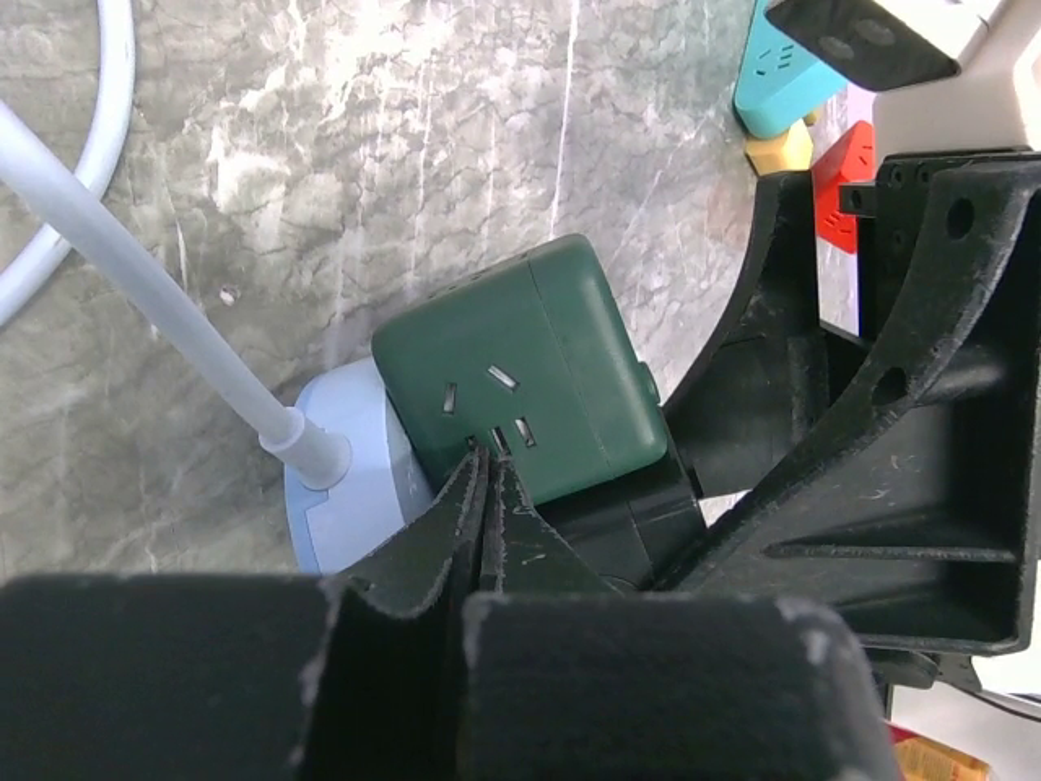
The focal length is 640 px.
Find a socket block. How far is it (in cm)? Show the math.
Location: (514, 358)
Endpoints: (410, 438), (628, 338)
Span in pixels = √((628 - 410)² + (438 - 338)²) = 240 px
Actual span ≈ 5.5 cm
Distance from the camera = focal length · actual span / span in pixels = 640 · 5.5 / 240 = 14.7 cm
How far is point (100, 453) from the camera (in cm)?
16.1
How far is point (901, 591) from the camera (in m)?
0.148
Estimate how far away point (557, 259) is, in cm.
14.2
